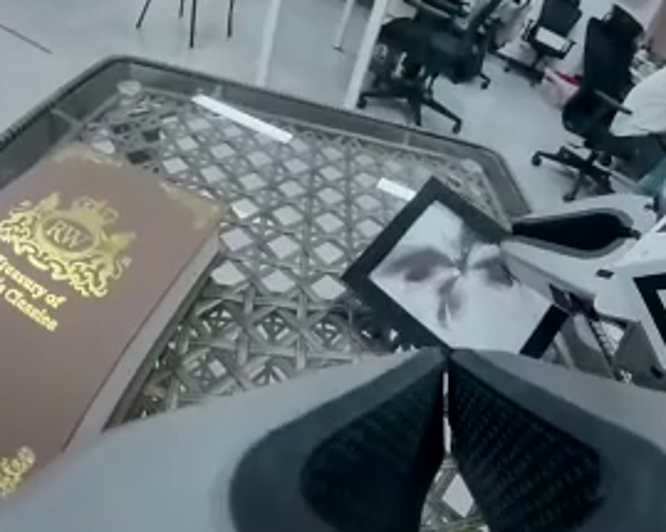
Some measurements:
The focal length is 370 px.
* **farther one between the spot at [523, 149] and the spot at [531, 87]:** the spot at [531, 87]
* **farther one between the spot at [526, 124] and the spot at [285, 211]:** the spot at [526, 124]
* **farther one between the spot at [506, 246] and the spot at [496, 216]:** the spot at [496, 216]
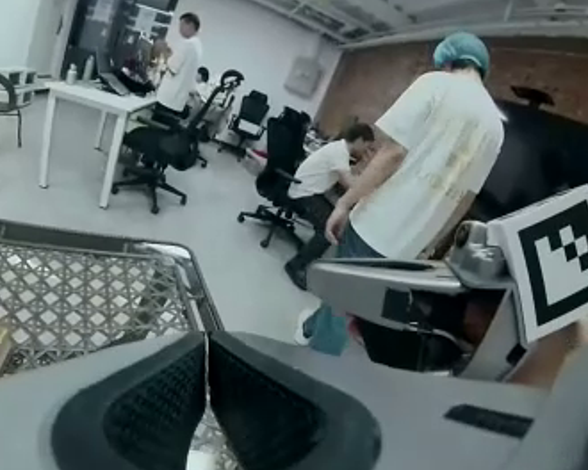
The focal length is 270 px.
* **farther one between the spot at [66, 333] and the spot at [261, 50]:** the spot at [261, 50]
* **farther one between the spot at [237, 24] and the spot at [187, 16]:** the spot at [237, 24]
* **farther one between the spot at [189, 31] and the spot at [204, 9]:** the spot at [204, 9]
